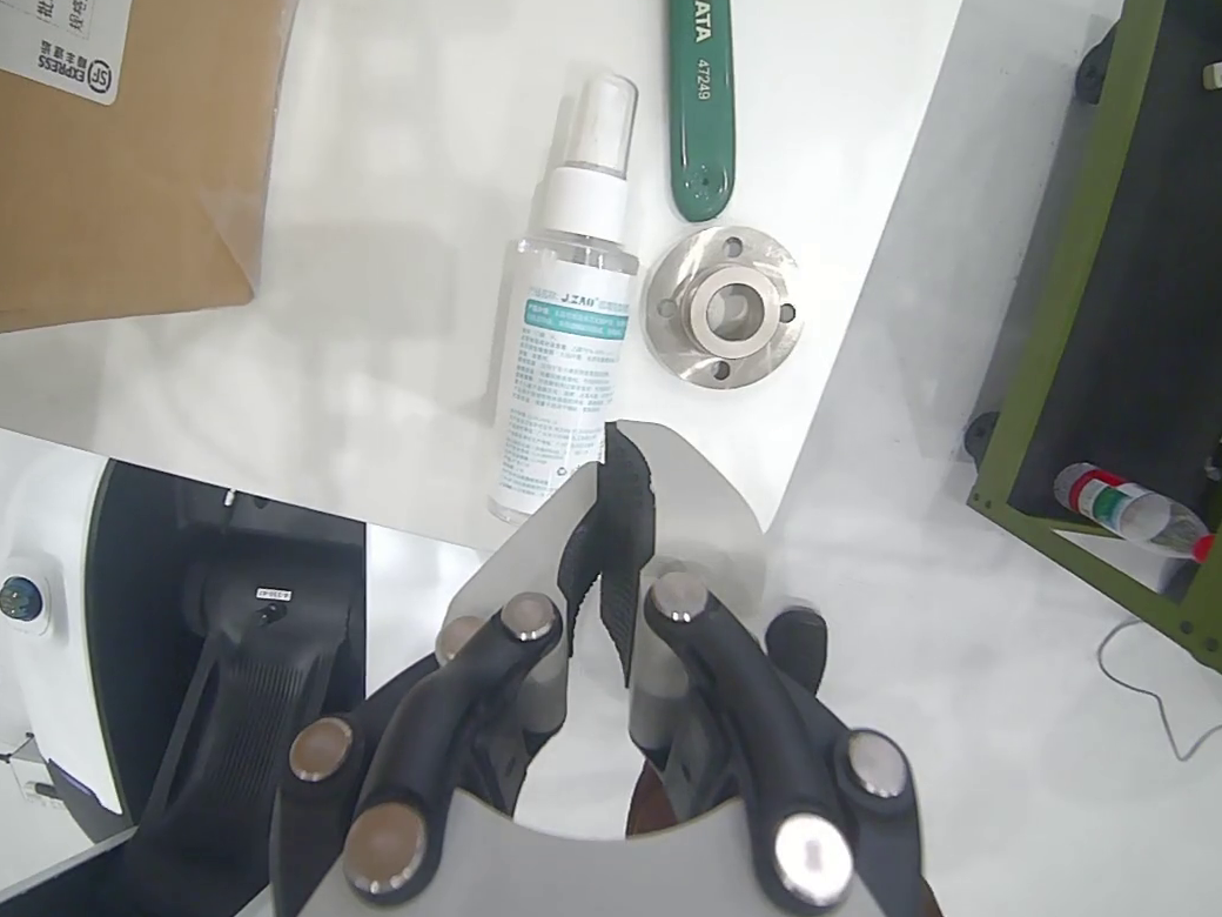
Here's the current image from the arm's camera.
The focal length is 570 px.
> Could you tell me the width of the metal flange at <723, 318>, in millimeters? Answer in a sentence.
The width across the metal flange at <723, 318> works out to 55 mm.
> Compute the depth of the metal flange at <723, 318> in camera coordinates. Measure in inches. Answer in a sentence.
The distance between the lens and the metal flange at <723, 318> is 7.7 in.
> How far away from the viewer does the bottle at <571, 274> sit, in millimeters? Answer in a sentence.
The distance between the lens and the bottle at <571, 274> is 174 mm.
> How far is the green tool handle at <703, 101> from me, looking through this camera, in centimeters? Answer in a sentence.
The green tool handle at <703, 101> appears at a camera distance of 17.5 cm.
